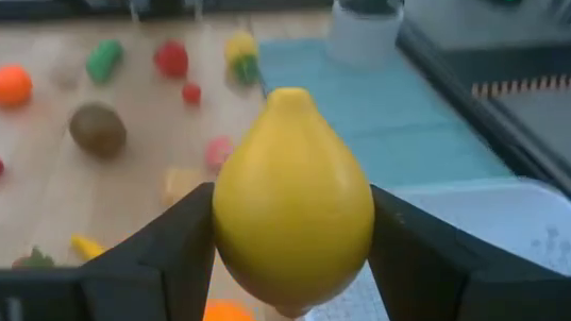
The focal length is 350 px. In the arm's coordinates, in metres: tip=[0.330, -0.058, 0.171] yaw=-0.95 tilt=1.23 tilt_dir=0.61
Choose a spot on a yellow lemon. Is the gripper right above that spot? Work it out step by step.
Yellow lemon: pixel (294, 214)
Spot straight below the gripper: (281, 206)
Error right in the picture ≈ 0.000 m
Error up in the picture ≈ -0.019 m
Picture right, in the arm's axes = (cos(yaw), sin(yaw)) = (cos(-0.95), sin(-0.95)) = (0.582, -0.813)
Picture up, in the arm's axes = (-sin(yaw), cos(yaw)) = (0.813, 0.582)
Move = error right × picture right + error up × picture up = 0.000 × (0.582, -0.813) + (-0.019) × (0.813, 0.582) = (-0.015, -0.011) m
Goal = tip + move = (0.330, -0.058) + (-0.015, -0.011) = (0.315, -0.069) m
Distance to move = √((-0.015)² + (-0.011)²) = 0.019 m
Lined up (within 0.02 m)? 0.019 < 0.02, so yes
